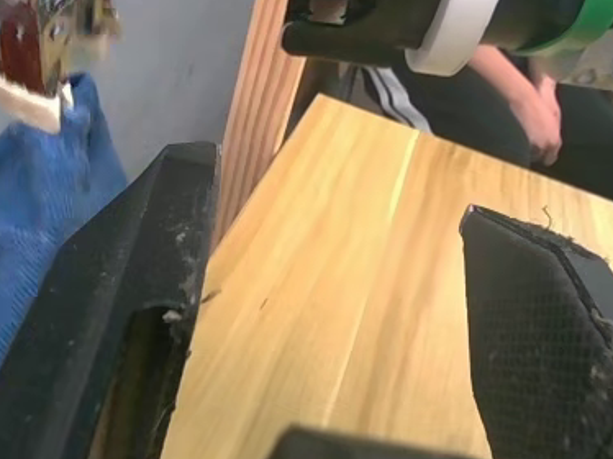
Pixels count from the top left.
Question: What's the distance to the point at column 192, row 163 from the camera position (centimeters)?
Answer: 8.7 centimeters

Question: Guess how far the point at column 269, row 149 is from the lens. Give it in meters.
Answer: 0.462 meters

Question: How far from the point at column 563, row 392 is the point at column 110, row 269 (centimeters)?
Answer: 5.1 centimeters

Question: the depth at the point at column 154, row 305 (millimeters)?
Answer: 63 millimeters

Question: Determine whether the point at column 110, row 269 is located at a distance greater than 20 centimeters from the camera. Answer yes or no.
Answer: no

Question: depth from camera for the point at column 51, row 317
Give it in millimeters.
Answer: 63 millimeters

